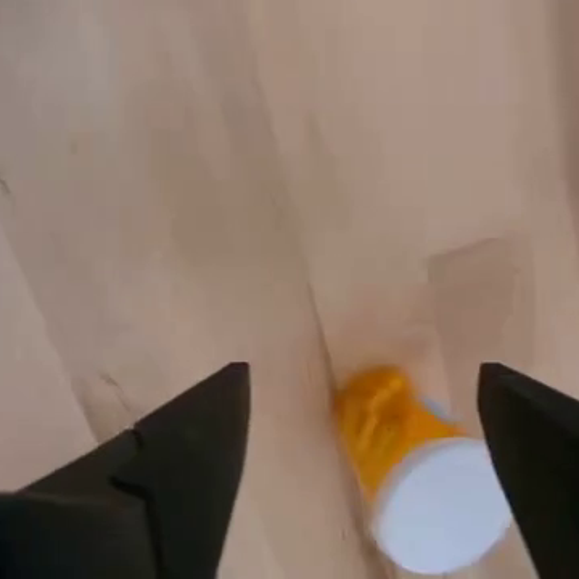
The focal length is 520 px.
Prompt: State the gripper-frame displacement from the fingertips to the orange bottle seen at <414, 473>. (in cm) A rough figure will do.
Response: 2 centimetres to the right, then 4 centimetres down, then 2 centimetres forward

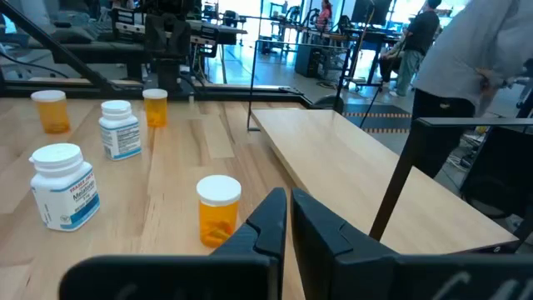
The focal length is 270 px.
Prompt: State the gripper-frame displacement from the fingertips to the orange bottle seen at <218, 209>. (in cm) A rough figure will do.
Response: 6 centimetres to the left, then 9 centimetres down, then 13 centimetres forward

